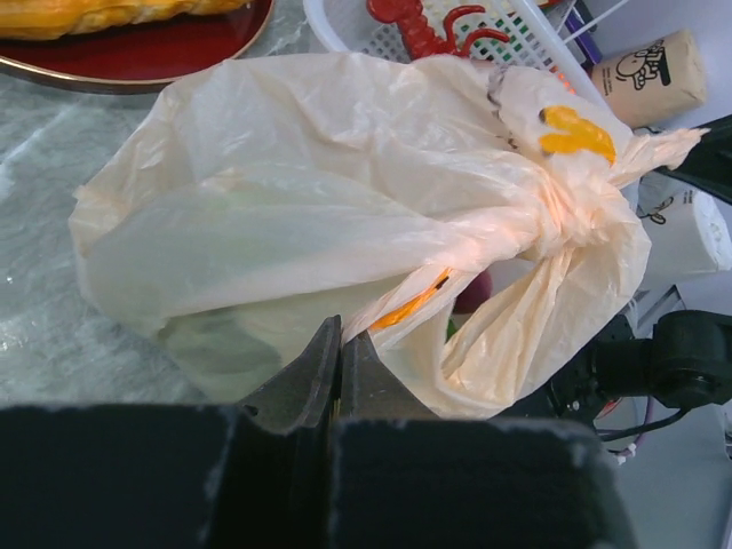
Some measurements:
Input: Compute the depth of the surface at <340, 97> in camera coordinates.
Output: 7.7 inches
Input: Depth reading at the surface at <681, 197>?
Output: 22.5 inches
Input: Is the surface at <563, 462> nearer to the camera than the surface at <254, 235>, or the other way round?
Output: The surface at <563, 462>
